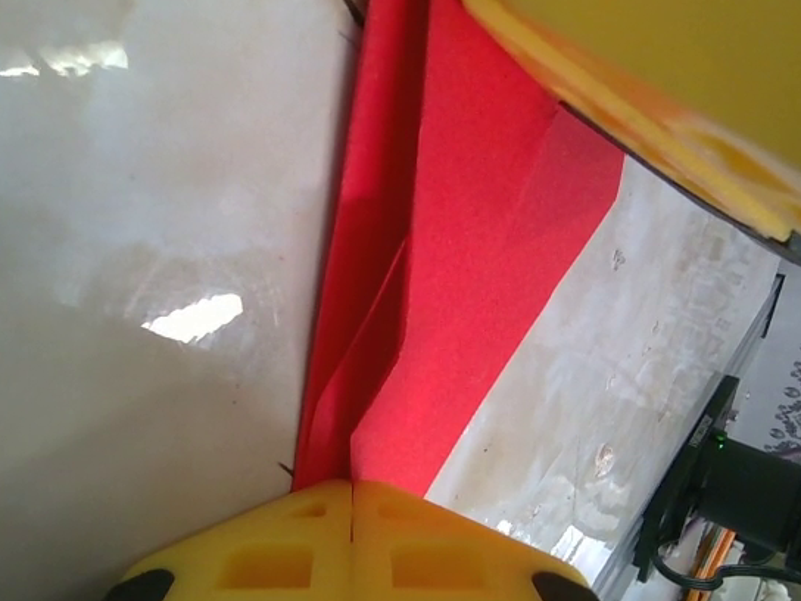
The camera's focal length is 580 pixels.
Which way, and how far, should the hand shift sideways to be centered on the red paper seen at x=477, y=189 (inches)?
Roughly 0.7 in to the right for the red paper seen at x=477, y=189.
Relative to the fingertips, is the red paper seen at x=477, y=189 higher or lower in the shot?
The red paper seen at x=477, y=189 is higher in the shot.
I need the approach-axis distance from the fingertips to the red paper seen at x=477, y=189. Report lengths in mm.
Close to 19 mm.
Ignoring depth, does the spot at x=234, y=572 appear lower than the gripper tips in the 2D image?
Yes.
